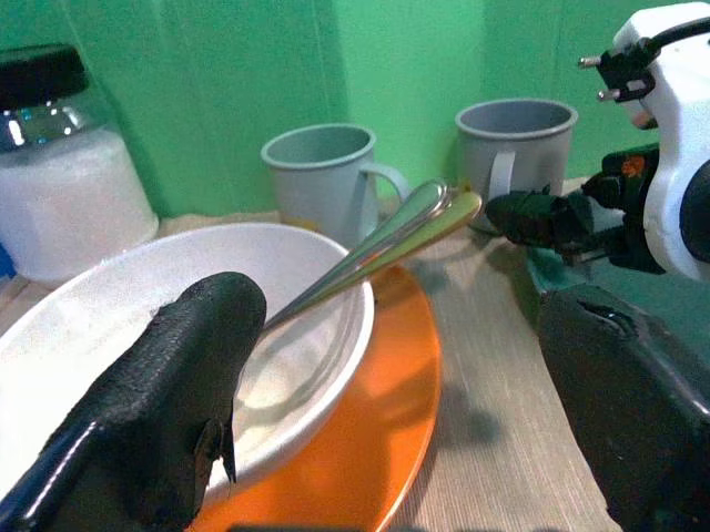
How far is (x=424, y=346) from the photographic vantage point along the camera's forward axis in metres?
0.24

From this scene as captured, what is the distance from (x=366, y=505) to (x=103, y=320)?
6.13 inches

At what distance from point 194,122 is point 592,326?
0.37 meters

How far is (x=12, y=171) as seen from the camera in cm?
29.1

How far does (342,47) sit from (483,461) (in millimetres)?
308

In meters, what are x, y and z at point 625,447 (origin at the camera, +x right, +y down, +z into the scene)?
(0.042, 0.028, 0.070)

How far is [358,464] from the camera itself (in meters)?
0.19

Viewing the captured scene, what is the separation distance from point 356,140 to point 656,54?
0.21m

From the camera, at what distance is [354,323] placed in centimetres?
18.8

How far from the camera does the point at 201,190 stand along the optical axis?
41.0cm

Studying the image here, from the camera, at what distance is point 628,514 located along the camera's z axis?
69mm

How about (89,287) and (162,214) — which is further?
(162,214)

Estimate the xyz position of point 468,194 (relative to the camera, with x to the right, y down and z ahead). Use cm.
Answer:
(4.6, -3.1, 18.9)

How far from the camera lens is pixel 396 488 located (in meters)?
0.18

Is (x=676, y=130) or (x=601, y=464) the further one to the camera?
(x=676, y=130)

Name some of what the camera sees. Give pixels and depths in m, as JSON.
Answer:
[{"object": "white bowl", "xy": [132, 323], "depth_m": 0.234}]

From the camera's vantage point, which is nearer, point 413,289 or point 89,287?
point 89,287

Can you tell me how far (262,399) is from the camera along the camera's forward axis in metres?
0.22
